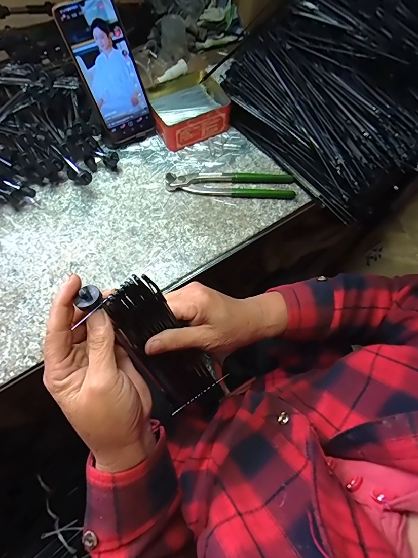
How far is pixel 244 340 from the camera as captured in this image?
0.289m

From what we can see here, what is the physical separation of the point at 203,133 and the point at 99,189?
0.197m

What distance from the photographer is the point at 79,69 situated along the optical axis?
1.315 feet

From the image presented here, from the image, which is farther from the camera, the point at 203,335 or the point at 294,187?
the point at 294,187

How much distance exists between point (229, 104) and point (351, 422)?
47.6cm

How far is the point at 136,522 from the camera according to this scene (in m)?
0.228

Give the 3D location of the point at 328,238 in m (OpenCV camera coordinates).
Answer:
(0.318, -0.109, 0.775)

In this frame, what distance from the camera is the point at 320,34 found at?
465 mm

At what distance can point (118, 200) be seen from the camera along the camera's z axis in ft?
1.474

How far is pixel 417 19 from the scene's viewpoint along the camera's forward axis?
1.401ft

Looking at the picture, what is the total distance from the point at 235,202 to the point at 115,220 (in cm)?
18.6

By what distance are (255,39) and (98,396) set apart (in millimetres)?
584

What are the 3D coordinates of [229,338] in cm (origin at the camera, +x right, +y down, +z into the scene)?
(2.0, 5.7, 28.1)

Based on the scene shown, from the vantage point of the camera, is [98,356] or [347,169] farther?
[347,169]

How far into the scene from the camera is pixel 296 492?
8.55 inches

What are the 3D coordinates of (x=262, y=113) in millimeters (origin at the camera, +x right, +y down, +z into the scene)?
(88, -271, 473)

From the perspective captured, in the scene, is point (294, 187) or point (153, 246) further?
point (294, 187)

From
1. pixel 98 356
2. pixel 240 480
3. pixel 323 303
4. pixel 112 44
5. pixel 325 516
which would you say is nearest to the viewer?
pixel 325 516

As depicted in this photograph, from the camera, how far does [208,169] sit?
0.475 m

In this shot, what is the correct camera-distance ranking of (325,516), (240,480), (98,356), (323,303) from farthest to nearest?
(323,303)
(240,480)
(98,356)
(325,516)

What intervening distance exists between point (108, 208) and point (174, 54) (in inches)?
16.56

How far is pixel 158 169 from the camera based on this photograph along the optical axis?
47.3cm

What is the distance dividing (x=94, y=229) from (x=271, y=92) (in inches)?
14.01
